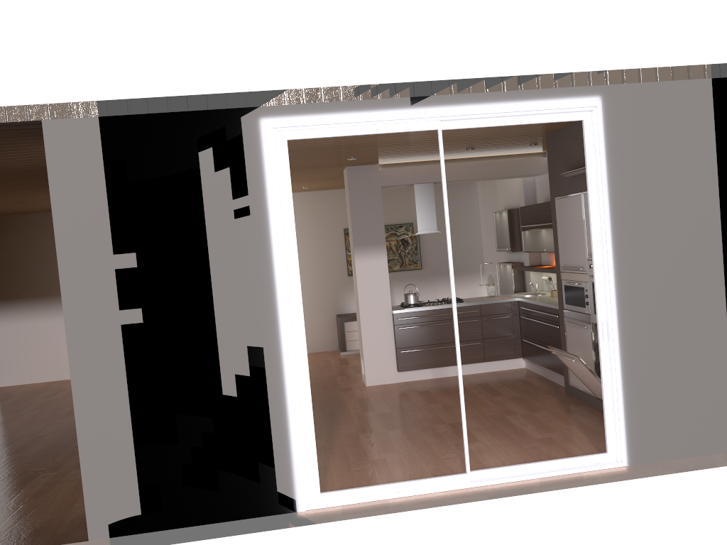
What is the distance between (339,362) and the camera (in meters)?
9.53

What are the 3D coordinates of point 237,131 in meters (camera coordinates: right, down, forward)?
(-0.82, -0.91, 4.09)

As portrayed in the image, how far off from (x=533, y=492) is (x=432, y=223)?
13.3 ft

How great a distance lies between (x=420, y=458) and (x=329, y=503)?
3.46 feet

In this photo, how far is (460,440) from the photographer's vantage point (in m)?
5.40

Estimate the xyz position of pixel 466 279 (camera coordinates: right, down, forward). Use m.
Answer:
(1.77, 0.12, 10.88)

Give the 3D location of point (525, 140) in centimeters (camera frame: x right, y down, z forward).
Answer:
(174, -142, 674)

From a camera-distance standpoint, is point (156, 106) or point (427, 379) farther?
point (427, 379)

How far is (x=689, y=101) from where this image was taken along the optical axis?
4.46 m

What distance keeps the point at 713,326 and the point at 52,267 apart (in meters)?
9.30

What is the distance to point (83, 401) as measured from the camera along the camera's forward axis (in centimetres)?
403

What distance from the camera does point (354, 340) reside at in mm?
10134

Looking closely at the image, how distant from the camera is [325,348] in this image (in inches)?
418

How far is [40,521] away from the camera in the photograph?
4.46 meters

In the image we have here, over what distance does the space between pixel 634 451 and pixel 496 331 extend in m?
3.41

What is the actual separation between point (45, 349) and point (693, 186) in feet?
31.2

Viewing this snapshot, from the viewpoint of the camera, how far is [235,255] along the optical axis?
4.11 meters

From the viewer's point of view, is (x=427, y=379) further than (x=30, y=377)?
No

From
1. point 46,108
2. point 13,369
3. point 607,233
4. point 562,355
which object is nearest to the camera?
point 46,108

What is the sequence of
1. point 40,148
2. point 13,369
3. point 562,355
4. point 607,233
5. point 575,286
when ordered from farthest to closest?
point 13,369 > point 575,286 > point 562,355 > point 40,148 > point 607,233

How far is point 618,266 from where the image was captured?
443 centimetres

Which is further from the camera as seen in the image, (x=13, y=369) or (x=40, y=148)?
(x=13, y=369)

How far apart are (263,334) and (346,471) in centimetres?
146
